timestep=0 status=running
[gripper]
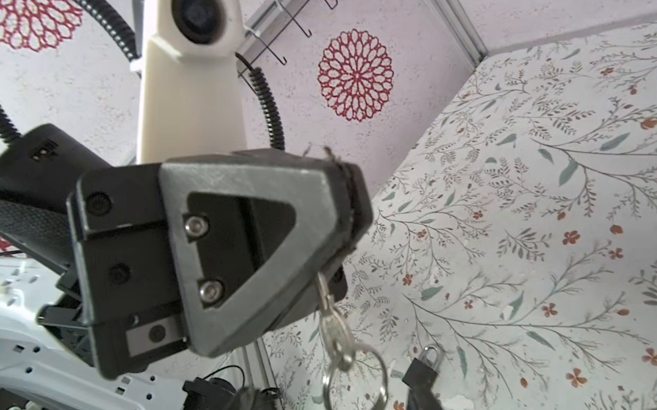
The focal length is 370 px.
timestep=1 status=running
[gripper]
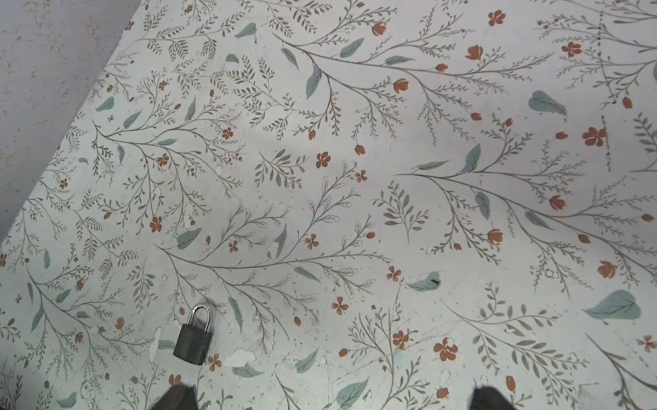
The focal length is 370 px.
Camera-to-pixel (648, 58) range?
11.7 in.
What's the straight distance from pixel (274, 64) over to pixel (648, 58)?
14.1 in.
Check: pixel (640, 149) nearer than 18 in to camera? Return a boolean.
True
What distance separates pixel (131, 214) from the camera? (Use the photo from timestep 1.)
17.4 in.
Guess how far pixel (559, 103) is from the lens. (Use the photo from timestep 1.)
12.3 in.
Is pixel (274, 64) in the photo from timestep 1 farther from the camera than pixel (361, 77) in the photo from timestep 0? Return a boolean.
False
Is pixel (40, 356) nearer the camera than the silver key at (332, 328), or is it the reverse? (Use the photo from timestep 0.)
The silver key at (332, 328).
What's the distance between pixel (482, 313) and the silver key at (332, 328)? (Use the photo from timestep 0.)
13.8 in.
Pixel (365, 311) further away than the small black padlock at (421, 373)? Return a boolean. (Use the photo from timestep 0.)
True
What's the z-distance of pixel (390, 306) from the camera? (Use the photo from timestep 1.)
12.3 in.
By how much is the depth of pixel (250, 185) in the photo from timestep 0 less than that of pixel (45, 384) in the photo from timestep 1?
12.1 in.
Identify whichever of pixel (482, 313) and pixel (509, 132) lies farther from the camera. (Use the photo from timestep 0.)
Pixel (509, 132).
